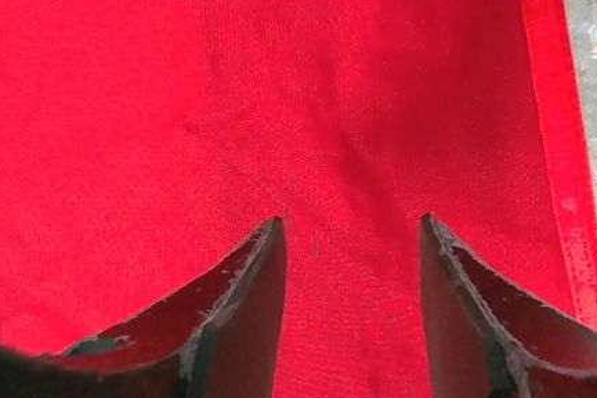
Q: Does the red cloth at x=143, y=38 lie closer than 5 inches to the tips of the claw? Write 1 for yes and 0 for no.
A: 1
